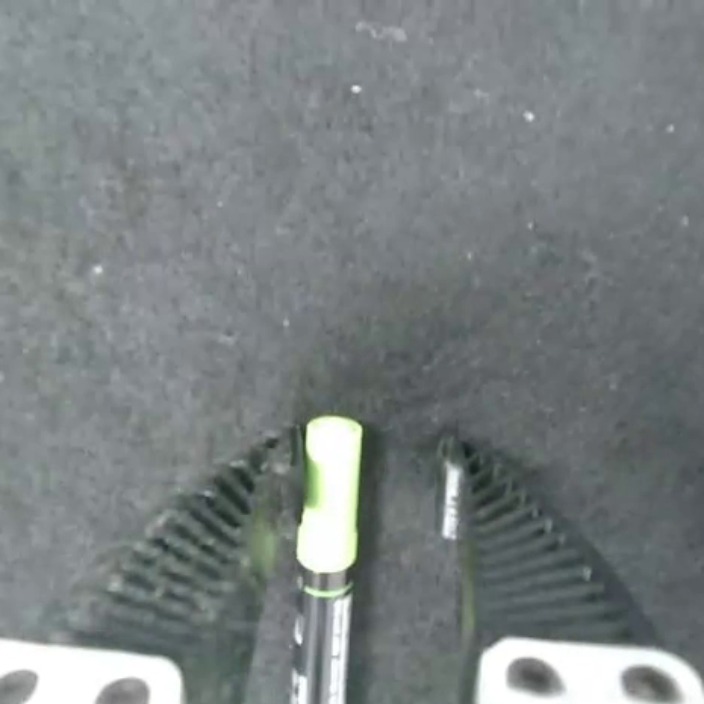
The lime-green cap at <330, 483>, length end to end? A rough figure will do. 1 inch.
